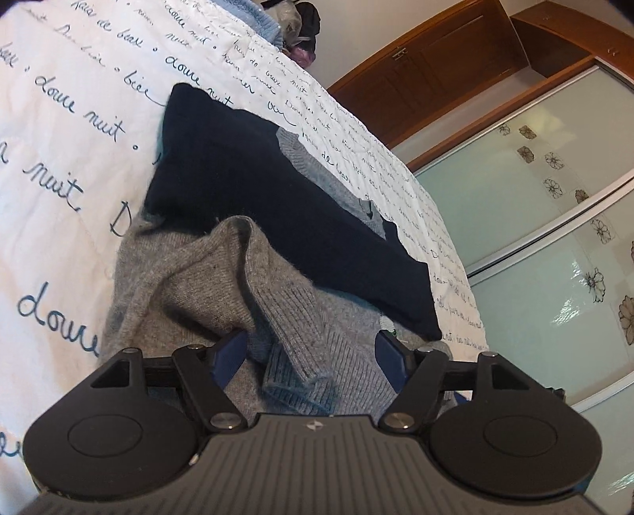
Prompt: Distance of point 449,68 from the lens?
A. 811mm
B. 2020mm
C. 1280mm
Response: B

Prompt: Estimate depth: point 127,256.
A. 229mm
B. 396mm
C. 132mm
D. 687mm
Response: C

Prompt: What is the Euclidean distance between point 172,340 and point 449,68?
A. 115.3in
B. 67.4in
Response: A

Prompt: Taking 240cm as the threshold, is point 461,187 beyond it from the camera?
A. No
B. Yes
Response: A

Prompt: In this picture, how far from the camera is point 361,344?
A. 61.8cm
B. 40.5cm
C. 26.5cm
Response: C

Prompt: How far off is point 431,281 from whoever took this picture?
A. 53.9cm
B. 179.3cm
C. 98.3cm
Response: A

